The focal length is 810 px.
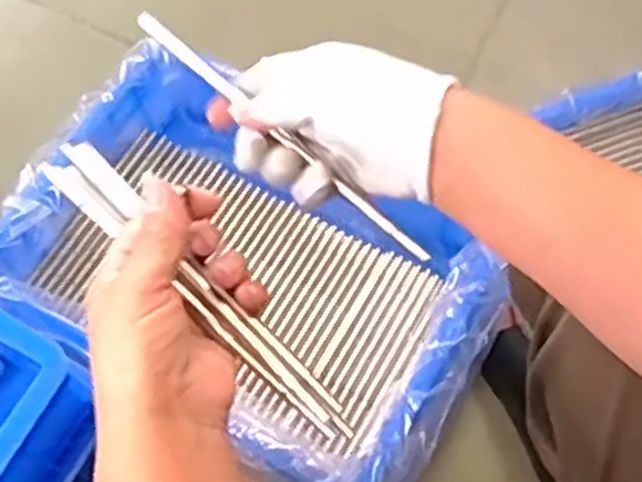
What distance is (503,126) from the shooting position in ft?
1.253

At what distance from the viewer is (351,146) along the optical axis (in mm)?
407

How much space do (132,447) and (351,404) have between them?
40.9 centimetres

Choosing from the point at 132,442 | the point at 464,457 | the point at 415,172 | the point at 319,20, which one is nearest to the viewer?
the point at 132,442

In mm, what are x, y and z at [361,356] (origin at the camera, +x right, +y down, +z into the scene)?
(38, 109, 762)

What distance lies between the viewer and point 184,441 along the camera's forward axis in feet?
1.175

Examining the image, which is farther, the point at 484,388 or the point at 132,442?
the point at 484,388

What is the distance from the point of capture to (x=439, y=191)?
40.3 centimetres

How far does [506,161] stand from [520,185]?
0.014 meters

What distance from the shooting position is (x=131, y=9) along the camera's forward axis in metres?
1.080

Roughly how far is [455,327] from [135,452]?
0.397 meters

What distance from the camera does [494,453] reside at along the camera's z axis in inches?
33.47

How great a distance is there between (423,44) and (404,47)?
0.025 meters

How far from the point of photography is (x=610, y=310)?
1.275ft

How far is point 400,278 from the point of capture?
780mm

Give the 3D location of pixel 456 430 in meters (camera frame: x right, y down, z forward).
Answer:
(0.145, 0.202, 0.855)

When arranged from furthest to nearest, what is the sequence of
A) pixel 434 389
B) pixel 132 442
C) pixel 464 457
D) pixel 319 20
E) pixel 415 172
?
1. pixel 319 20
2. pixel 464 457
3. pixel 434 389
4. pixel 415 172
5. pixel 132 442

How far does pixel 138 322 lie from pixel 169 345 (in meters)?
0.017

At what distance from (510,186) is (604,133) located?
0.566 m

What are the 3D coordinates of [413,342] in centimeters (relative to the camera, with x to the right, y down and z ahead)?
(8.6, 9.5, 74.9)

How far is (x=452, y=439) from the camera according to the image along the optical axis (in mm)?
853

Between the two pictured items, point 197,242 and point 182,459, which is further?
point 197,242

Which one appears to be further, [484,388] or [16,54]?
[16,54]
